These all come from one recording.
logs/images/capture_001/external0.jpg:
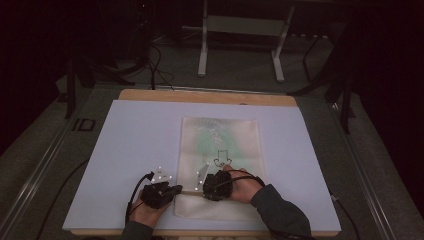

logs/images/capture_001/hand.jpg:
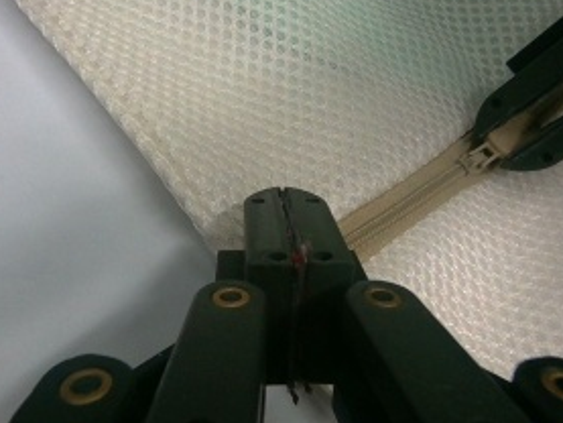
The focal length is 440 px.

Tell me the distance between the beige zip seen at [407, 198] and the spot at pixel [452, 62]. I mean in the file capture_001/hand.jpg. The real-world distance between the beige zip seen at [407, 198] and the spot at pixel [452, 62] is approximately 6.2 cm.
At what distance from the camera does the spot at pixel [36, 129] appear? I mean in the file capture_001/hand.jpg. The depth at the spot at pixel [36, 129] is 11.2 cm.
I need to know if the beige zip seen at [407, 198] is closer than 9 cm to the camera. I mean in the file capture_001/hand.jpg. no
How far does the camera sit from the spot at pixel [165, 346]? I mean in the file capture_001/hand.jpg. From where the picture was taken, the spot at pixel [165, 346] is about 10.0 cm away.
